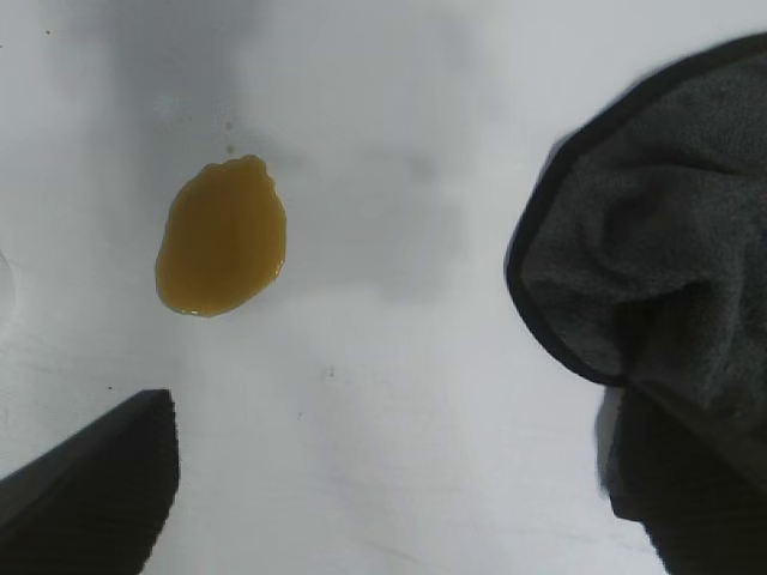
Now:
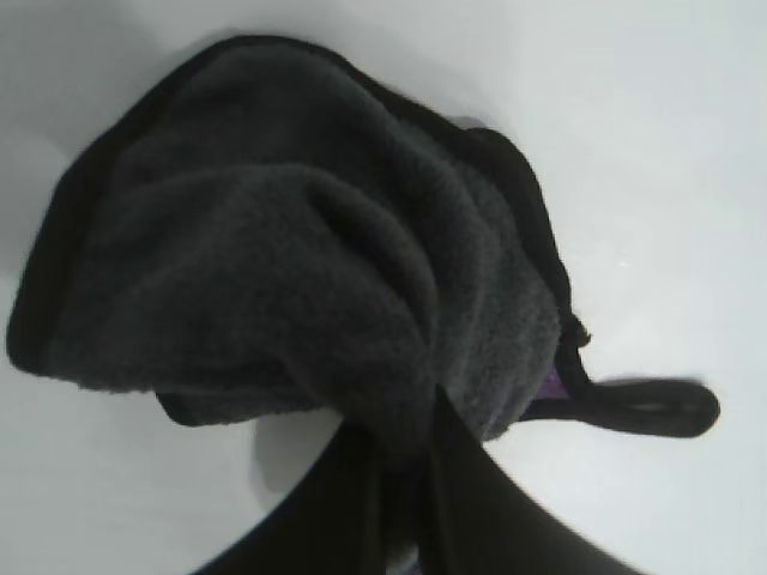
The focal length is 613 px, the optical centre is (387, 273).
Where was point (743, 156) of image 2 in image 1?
out of view
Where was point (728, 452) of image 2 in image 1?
out of view
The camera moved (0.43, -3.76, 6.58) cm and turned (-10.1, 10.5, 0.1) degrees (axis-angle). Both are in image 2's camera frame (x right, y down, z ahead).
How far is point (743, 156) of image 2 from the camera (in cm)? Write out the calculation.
In image 1: out of view, so can't triangulate
Estimated depth ≈ 17.9 cm
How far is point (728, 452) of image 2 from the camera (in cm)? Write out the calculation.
In image 1: out of view, so can't triangulate
Estimated depth ≈ 21.1 cm
